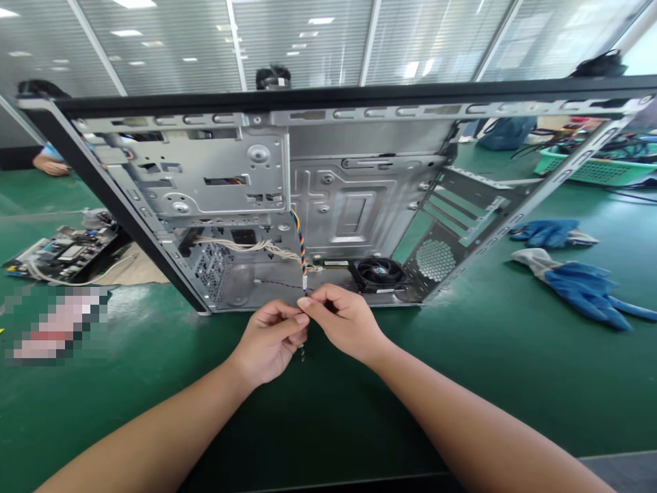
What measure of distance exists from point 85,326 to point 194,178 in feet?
1.61

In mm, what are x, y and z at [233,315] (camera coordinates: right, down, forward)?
(-169, 164, 353)

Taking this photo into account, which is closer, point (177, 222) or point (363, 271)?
point (177, 222)

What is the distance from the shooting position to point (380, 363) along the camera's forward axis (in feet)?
0.79

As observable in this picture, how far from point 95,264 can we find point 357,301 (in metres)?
0.64

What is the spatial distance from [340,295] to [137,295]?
417 millimetres

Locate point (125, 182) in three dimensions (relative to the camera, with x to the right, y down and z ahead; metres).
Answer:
(-0.162, -0.069, 0.144)

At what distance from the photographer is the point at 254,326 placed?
0.26m

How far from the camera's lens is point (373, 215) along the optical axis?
0.42m

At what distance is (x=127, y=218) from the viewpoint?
169 millimetres

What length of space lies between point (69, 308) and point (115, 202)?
1.300 ft

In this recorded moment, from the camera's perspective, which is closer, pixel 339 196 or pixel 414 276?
pixel 339 196

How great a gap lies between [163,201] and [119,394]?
338 mm

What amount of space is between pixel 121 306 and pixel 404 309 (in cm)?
53.6

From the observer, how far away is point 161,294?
0.37 meters

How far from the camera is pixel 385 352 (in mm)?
243

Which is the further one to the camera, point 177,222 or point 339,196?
point 339,196

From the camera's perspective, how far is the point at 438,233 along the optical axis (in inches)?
15.10

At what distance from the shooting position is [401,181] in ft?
1.22

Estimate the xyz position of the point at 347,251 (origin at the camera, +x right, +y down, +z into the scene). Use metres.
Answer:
(0.037, 0.016, 0.497)

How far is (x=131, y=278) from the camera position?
401mm
